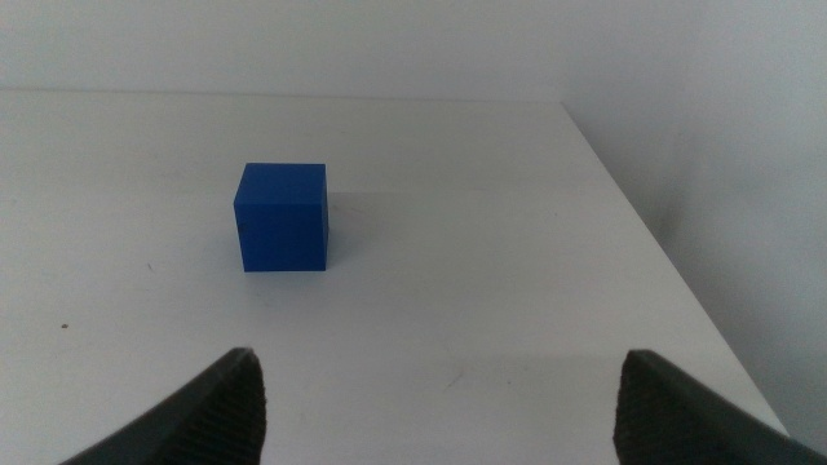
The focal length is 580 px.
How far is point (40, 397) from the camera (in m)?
0.288
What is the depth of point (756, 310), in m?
0.539
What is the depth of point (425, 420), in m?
0.289
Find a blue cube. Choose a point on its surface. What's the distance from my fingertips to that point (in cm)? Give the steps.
Where the fingertips would meet: at (446, 387), depth ≈ 11.9 cm
Blue cube: at (283, 216), depth ≈ 35.6 cm
Forward = object depth - fingertip depth = 35.6 - 11.9 = 23.7 cm
Right of the fingertips ≈ -8.6 cm
Down from the fingertips ≈ -4.1 cm
Straight-line distance = √(forward² + right² + down²) = √(23.7² + (-8.6)² + (-4.1)²) = 25.5 cm
